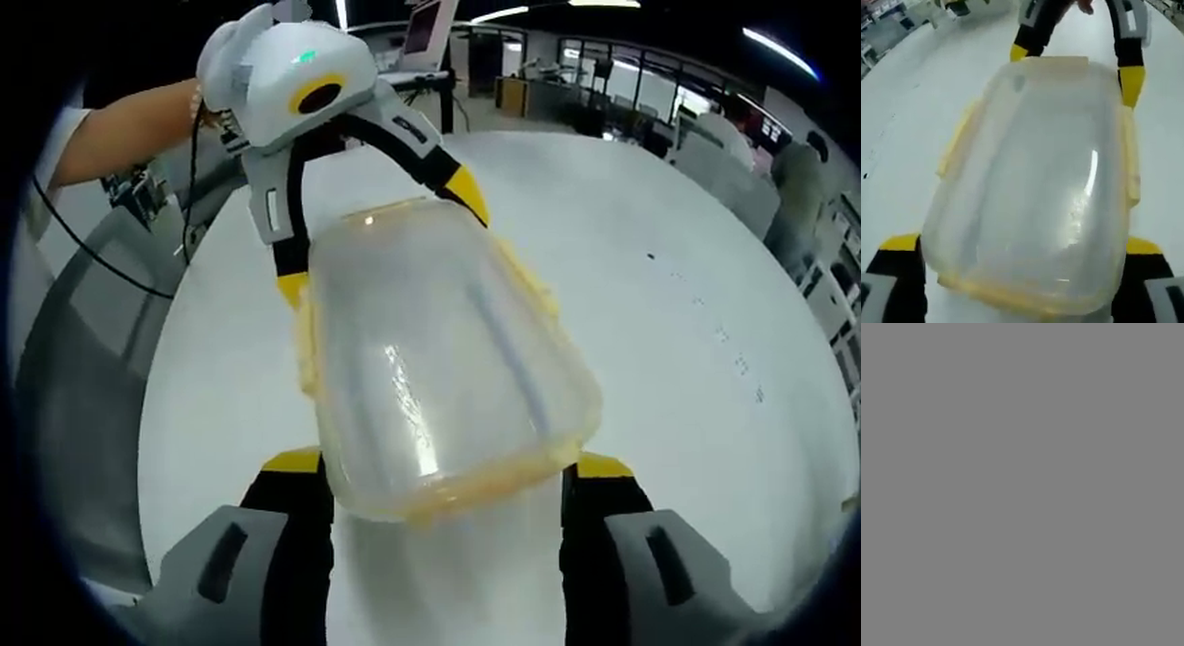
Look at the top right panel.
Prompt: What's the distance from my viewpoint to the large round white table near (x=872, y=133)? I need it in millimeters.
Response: 297 mm.

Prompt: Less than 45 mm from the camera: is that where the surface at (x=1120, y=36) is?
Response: No.

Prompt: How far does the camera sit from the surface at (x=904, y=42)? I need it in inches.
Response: 26.3 in.

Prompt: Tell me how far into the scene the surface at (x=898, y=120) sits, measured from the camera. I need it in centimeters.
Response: 28.8 cm.

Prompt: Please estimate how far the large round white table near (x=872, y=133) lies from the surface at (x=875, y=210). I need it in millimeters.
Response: 190 mm.

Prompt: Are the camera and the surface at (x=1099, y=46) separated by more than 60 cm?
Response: No.

